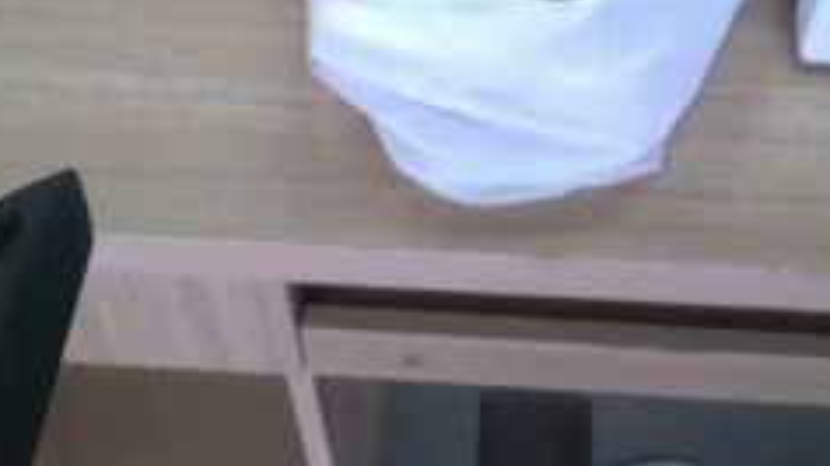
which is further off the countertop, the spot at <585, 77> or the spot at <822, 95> The spot at <585, 77>.
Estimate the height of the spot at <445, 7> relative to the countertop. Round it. Roughly 10 centimeters.
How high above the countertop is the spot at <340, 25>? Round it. Roughly 8 centimeters.
